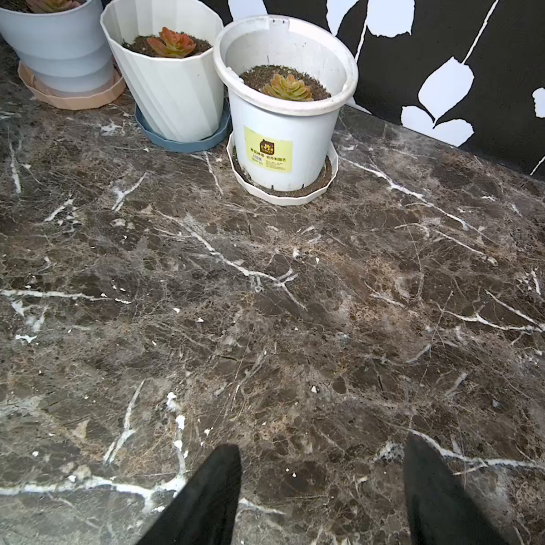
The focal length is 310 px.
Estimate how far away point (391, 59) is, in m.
0.52
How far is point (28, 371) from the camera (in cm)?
29.8
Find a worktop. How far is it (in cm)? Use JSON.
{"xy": [310, 306], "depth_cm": 38.5}
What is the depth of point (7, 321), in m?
0.31
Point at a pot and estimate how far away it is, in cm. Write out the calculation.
Position in the image: (310, 141)
Edge pixels: (230, 113), (356, 83)
Apparent size = √((356 − 230)² + (113 − 83)²) = 130 px
Real size ≈ 15.3 cm
Depth = focal length × real size ÷ apparent size = 310 × 15.3 ÷ 130 = 36.5 cm
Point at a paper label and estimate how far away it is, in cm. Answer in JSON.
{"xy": [268, 148], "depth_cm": 38.2}
